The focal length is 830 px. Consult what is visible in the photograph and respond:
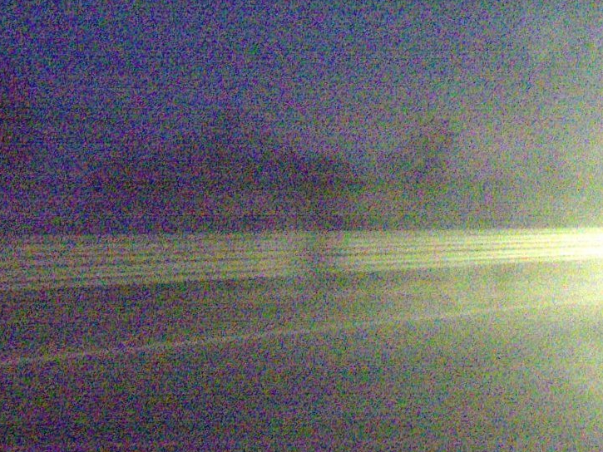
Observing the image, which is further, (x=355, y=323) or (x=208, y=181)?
(x=208, y=181)

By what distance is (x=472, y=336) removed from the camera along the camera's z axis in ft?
31.7

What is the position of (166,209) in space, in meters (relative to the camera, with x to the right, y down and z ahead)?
(-2.72, -0.32, 17.31)

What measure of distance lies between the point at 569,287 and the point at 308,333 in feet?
24.4

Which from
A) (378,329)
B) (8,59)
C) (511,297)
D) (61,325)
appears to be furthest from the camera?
(8,59)

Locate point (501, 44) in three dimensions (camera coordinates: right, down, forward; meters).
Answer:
(0.67, -0.58, 2.69)

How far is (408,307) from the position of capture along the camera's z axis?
1231 centimetres

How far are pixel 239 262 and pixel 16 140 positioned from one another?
56533 mm

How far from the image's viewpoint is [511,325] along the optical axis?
1054 cm

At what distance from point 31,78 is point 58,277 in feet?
167

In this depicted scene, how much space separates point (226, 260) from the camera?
44.5 ft

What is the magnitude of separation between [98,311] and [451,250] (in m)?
7.39

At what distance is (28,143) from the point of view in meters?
66.7

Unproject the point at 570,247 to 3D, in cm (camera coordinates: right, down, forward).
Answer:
(626, 48, 1865)

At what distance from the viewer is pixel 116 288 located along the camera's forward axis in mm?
13800

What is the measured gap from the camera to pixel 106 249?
12.4 m

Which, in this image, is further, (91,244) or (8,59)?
(8,59)

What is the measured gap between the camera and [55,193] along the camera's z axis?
14.6 metres

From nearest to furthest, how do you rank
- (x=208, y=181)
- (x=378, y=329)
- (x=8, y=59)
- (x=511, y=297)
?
(x=378, y=329) → (x=511, y=297) → (x=208, y=181) → (x=8, y=59)

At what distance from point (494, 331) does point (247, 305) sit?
467 cm

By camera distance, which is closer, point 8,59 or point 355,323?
point 355,323

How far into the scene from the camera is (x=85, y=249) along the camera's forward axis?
40.2 feet

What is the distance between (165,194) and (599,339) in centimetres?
1039
